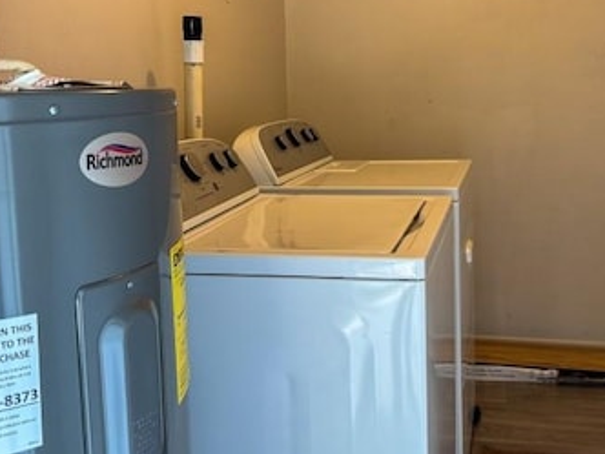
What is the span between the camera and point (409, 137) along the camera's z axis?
325cm

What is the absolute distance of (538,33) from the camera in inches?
120

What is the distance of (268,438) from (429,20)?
2202mm

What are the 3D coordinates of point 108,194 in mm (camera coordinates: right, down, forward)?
(-187, -33, 767)

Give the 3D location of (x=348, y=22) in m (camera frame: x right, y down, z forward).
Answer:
(0.20, -0.86, 3.23)

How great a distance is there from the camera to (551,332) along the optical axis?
10.7 feet

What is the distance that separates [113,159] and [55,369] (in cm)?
20

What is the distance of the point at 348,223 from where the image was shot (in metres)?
1.61

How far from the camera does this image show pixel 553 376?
3013 mm

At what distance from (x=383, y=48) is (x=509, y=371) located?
4.63 feet

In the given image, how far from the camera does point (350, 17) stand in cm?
322

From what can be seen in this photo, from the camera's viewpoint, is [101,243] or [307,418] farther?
[307,418]

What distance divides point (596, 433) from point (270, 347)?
1.68 metres

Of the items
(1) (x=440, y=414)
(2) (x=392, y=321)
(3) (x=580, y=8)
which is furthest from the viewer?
(3) (x=580, y=8)

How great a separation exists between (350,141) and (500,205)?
2.26ft

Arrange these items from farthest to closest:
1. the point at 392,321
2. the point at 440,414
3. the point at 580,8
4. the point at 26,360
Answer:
the point at 580,8 > the point at 440,414 > the point at 392,321 > the point at 26,360

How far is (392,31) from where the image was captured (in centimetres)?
319

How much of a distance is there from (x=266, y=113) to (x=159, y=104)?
2203mm

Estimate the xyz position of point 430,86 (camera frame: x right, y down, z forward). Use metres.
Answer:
(0.54, -0.59, 3.19)

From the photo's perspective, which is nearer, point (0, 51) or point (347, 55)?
point (0, 51)

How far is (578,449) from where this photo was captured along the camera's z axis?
2.50 m

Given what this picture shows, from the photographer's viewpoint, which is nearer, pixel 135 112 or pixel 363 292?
pixel 135 112

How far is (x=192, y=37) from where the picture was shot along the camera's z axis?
2054mm
